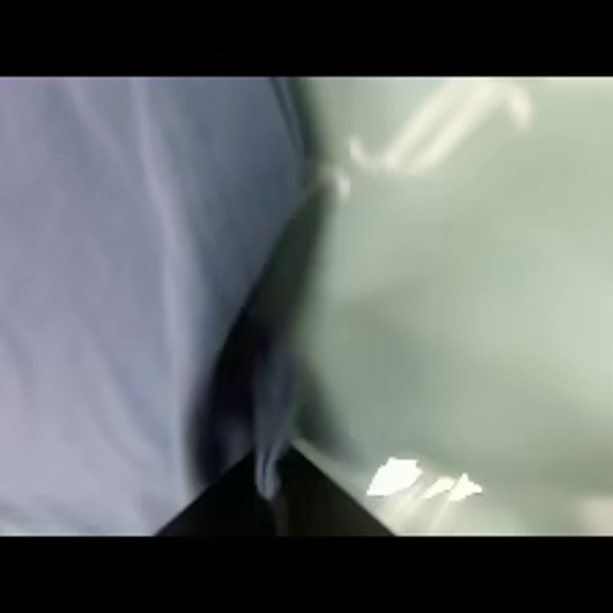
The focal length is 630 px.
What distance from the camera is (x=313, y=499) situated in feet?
0.489

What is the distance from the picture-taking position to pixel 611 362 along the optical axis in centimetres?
12.6

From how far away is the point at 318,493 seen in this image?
15.2 cm
